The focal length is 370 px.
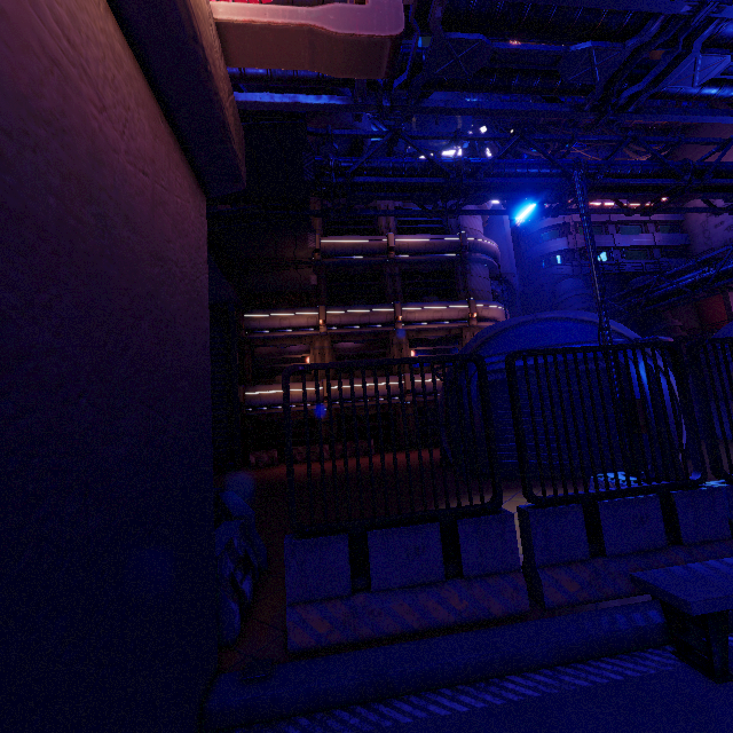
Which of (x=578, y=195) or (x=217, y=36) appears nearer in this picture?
(x=217, y=36)

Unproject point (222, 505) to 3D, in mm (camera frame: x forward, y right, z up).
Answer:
(6844, -2684, -2598)

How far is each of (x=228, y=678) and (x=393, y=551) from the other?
1.80 metres

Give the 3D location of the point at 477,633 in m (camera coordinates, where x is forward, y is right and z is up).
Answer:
(3.53, 1.06, -2.57)

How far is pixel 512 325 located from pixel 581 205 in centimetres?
646

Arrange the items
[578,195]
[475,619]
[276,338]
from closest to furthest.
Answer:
[475,619], [578,195], [276,338]

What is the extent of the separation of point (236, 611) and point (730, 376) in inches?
263

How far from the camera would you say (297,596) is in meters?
3.67

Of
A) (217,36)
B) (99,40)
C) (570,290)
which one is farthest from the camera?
(570,290)

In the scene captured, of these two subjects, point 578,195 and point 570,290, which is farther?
point 570,290

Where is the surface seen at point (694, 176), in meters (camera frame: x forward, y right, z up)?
(15.71, 14.07, 8.13)

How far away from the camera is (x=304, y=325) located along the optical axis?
2288 centimetres

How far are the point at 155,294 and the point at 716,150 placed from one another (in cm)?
2396

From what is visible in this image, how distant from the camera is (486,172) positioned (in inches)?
563

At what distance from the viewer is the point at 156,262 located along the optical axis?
258 cm

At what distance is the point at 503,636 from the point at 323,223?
25083mm

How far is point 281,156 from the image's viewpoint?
431 inches

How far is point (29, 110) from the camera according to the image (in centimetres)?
146

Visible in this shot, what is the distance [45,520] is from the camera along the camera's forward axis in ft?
4.61

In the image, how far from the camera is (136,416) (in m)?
2.16

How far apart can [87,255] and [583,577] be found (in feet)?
16.9

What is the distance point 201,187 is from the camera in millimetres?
3814

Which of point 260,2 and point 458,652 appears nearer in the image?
point 458,652
